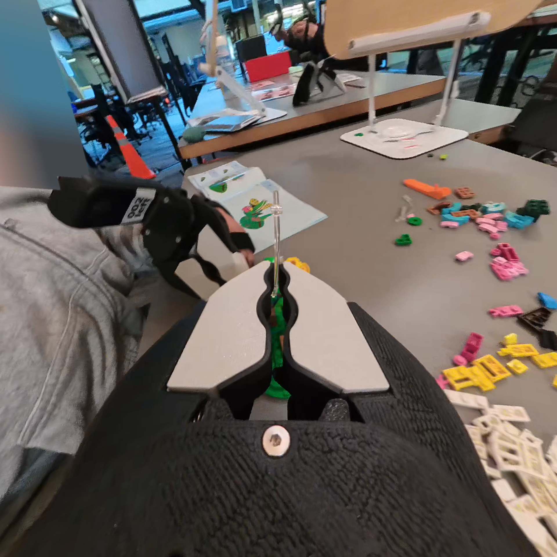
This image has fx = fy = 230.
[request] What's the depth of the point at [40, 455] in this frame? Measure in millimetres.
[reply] roughly 169 millimetres
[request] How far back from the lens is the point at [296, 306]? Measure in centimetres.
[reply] roughly 9.3 centimetres
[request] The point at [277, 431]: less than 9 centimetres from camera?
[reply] yes
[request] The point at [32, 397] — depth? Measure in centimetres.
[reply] roughly 16.3 centimetres
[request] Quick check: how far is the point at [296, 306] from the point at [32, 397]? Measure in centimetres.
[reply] roughly 20.4 centimetres
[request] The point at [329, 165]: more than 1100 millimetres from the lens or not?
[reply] no
